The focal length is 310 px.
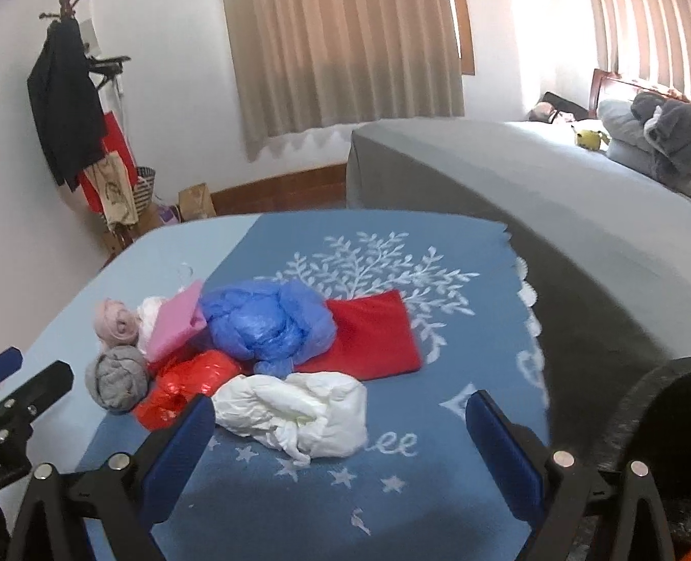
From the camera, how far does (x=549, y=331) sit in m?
0.469

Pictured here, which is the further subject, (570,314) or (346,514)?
(570,314)

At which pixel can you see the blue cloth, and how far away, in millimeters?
(391,508), 124 millimeters

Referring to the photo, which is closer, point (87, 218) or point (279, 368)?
point (279, 368)

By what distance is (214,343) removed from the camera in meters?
0.183

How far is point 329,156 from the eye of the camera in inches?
81.01

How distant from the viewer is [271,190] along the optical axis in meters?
2.076

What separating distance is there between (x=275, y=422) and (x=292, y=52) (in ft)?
6.783

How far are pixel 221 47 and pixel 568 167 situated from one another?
6.401 feet

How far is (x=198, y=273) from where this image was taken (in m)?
0.341

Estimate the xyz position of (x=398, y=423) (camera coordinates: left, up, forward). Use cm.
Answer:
(-3.1, -8.2, 16.6)

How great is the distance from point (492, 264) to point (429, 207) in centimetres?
65.5

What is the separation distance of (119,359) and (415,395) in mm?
212

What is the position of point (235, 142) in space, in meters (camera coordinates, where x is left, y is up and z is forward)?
(0.715, 0.924, 1.838)

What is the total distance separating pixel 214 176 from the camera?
6.344 ft

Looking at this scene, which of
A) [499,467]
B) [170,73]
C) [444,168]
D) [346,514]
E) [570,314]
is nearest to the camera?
[499,467]

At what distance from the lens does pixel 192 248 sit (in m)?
0.400

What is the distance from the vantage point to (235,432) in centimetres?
14.9

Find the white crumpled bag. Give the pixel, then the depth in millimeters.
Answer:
(299, 416), 135 millimeters
